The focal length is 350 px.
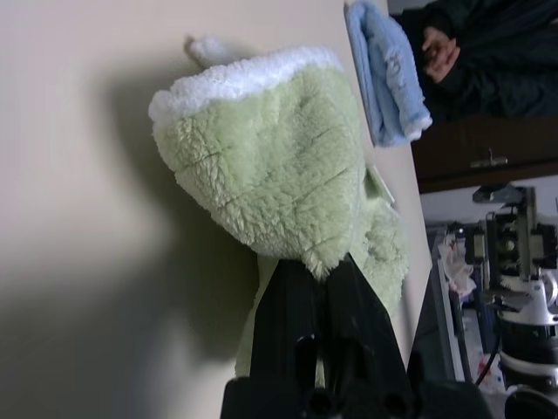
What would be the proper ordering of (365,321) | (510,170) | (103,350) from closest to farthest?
(365,321)
(103,350)
(510,170)

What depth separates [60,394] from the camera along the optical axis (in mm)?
97

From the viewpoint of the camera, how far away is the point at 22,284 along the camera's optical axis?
9.3 centimetres

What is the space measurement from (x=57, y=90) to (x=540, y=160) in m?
2.05

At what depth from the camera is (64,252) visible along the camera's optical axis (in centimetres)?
10.4

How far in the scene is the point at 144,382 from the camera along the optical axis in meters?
0.12

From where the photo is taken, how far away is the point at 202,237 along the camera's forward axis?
158mm

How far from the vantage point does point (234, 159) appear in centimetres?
10.4

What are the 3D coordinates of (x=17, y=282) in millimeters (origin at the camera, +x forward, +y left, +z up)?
(92, 71, -19)

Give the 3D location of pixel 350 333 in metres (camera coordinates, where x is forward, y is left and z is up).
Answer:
(0.076, -0.016, -0.027)

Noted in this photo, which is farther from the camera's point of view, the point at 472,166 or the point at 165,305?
the point at 472,166

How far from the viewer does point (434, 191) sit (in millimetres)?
1915

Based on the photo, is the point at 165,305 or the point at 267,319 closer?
the point at 267,319

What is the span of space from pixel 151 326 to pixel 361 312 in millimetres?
83

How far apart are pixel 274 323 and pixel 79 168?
0.271 ft

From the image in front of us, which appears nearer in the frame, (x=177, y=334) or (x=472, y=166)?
(x=177, y=334)

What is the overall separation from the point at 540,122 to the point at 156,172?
2013mm

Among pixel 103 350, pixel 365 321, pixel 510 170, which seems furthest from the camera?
pixel 510 170

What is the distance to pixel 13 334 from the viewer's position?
0.295 feet

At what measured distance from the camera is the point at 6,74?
97 mm

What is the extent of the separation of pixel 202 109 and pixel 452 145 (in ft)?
6.54

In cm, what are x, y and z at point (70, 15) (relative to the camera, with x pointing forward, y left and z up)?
(11.7, 7.2, 6.8)

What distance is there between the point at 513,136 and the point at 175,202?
78.32 inches
